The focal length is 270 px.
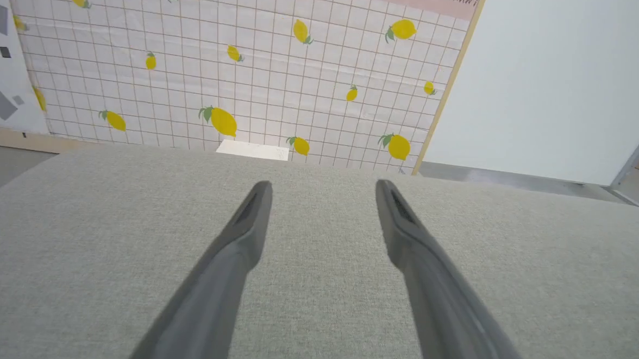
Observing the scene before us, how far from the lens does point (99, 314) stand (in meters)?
0.159

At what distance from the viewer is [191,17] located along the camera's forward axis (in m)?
0.668

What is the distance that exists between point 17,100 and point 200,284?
117.3 centimetres

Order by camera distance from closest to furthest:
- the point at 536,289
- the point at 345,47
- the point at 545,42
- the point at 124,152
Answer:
the point at 536,289 < the point at 124,152 < the point at 345,47 < the point at 545,42

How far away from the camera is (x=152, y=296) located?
17.4 centimetres

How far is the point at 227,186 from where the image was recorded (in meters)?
0.295

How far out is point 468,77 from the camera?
996mm

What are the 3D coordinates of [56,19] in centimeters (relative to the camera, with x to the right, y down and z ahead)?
(-71.0, -43.2, 63.7)

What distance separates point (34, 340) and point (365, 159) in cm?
88.0

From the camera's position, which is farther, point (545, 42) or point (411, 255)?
point (545, 42)

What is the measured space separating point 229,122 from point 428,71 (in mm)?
635

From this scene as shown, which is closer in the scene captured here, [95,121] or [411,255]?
[411,255]

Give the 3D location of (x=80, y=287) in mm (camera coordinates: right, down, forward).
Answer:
(-163, 74, 171)

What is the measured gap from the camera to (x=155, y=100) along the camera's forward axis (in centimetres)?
78.0

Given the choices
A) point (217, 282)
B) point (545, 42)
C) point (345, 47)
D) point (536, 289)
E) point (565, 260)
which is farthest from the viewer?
point (545, 42)

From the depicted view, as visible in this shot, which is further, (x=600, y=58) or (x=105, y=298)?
(x=600, y=58)

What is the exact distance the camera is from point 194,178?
0.298 metres

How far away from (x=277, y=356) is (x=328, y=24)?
0.762 metres

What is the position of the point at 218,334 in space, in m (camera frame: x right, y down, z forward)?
(-0.024, 0.037, 0.062)

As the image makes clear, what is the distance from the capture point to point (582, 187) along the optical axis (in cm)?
133.1

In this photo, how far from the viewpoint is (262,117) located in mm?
832

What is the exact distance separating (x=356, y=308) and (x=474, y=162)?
4.048 feet

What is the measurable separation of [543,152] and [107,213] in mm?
1568
